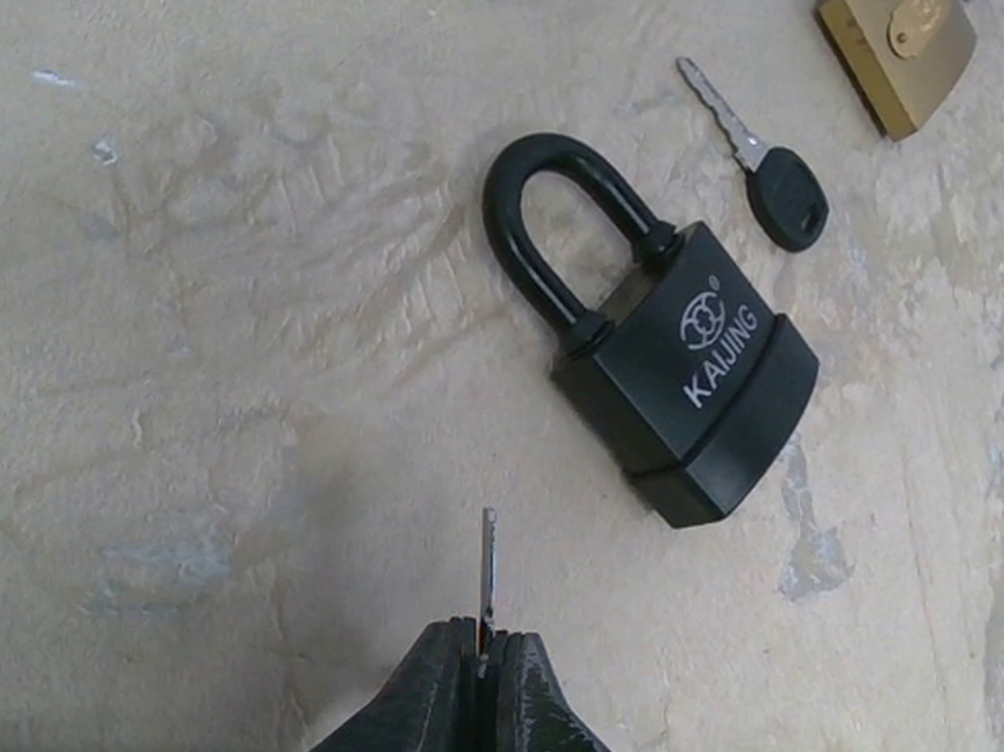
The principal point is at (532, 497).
Could you estimate the x, y, z coordinates of the small key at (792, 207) relative to the camera? I'd like them in cm, and the axes are x right, y down, z forward. (7.4, -8.3, 25.4)
Using a camera-centered coordinate system with x right, y down, z forward, where is the black padlock, in cm? (3.3, -2.9, 19.2)
